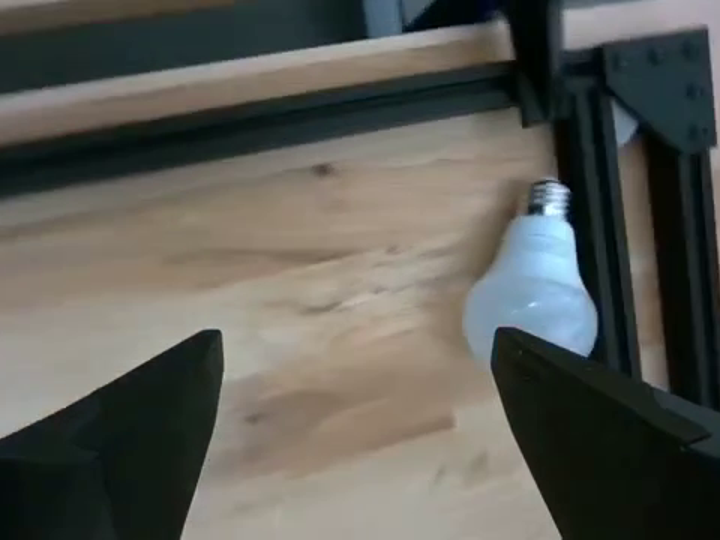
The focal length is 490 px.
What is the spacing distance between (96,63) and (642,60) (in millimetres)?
262

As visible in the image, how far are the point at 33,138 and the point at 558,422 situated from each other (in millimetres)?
220

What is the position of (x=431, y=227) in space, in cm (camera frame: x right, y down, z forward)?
(3.6, -2.2, 25.5)

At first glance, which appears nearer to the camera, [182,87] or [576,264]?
[182,87]

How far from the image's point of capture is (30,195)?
0.207 m

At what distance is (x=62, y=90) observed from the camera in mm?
204

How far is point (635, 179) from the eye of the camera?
0.278 m

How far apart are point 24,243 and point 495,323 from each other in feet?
0.720

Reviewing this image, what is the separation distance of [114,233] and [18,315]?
56 millimetres

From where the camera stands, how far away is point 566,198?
0.251 m

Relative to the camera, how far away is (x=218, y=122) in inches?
8.32

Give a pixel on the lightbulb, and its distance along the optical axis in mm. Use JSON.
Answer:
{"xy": [533, 293], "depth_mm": 229}

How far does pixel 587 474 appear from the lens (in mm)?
80

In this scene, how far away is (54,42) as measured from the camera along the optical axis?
20.7 cm

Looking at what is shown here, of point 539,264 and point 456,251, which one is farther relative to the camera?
point 456,251

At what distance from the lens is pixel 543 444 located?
0.091m

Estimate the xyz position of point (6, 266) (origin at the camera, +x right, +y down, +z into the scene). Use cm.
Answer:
(-15.6, -0.2, 20.7)

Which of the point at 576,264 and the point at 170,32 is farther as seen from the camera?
the point at 576,264
